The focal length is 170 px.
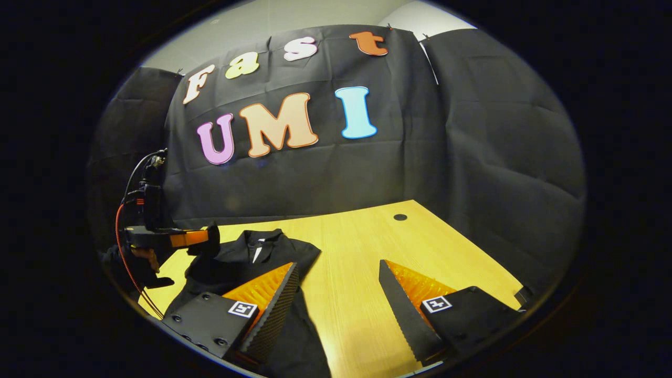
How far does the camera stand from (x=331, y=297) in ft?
1.040

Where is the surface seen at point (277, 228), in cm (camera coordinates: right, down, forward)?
(-22.1, 10.4, 66.7)

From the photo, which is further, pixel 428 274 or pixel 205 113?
pixel 205 113

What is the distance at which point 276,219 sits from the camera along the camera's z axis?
0.903m

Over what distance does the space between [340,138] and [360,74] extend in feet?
1.349

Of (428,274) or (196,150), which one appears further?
(196,150)

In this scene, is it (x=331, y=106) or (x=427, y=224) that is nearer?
(x=427, y=224)

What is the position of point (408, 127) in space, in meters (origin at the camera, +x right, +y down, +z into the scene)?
(0.364, -0.423, 0.701)

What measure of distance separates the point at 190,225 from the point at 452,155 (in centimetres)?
172.0

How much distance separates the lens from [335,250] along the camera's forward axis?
487 millimetres

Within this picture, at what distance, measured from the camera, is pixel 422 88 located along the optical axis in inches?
23.94

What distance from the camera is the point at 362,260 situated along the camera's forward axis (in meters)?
0.425

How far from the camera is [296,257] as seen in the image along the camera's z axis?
0.463 meters

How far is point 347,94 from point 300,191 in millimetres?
595

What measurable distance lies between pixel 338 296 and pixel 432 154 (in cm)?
83.3

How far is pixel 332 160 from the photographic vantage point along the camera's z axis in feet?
2.580

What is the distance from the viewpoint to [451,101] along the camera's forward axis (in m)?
0.586

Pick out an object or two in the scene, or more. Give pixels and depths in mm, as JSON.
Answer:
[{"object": "garment", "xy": [246, 257], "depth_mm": 475}]
